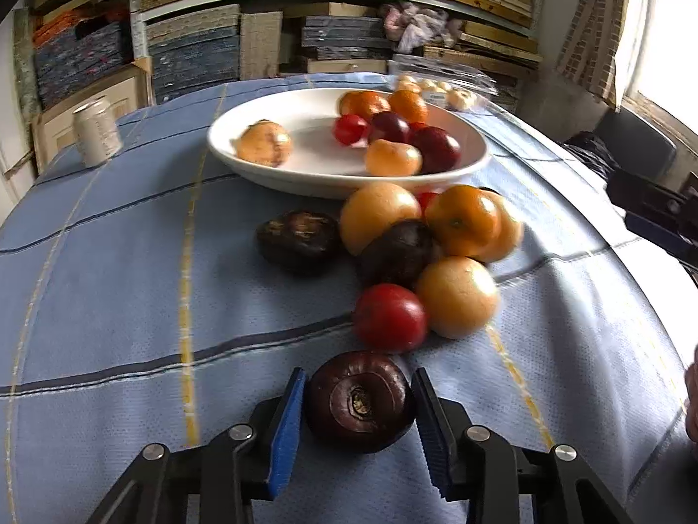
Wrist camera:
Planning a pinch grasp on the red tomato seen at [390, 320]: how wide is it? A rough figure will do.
32mm
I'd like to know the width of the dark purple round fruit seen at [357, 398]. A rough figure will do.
40mm
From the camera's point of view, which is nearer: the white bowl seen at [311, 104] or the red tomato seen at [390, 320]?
the red tomato
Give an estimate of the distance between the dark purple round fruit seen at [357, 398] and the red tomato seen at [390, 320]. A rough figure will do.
36mm
